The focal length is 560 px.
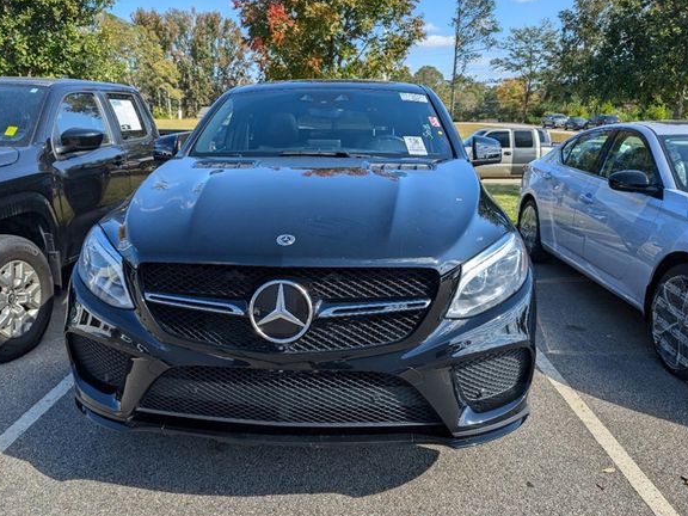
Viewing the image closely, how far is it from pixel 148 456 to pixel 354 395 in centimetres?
114

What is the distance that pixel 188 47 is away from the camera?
62.3 meters

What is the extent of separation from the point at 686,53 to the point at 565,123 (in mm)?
1459

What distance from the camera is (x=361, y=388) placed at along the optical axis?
203 cm

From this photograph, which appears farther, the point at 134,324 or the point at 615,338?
the point at 615,338

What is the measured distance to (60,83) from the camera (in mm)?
4582

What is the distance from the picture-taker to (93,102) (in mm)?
5021

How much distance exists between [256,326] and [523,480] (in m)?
1.41

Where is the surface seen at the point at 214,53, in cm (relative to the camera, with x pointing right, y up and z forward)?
(-1462, 2307, 6322)

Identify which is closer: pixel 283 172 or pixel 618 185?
pixel 283 172

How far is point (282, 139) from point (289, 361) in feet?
5.92

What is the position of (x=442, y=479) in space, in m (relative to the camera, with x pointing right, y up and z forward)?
(0.43, -0.97, 2.46)

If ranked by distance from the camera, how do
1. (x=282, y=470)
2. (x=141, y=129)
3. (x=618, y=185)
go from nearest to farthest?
(x=282, y=470)
(x=618, y=185)
(x=141, y=129)

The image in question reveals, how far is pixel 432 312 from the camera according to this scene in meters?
2.03

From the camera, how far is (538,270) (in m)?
5.90

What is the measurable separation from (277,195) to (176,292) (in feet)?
2.15

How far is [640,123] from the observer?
4.23m

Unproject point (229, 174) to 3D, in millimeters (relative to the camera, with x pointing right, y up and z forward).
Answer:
(-565, 410, 2768)

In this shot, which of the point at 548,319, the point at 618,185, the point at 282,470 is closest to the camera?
the point at 282,470

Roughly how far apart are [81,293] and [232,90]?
88.9 inches

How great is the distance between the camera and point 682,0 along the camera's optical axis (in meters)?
2.32

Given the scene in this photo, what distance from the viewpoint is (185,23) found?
200 feet

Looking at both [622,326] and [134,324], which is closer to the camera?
[134,324]
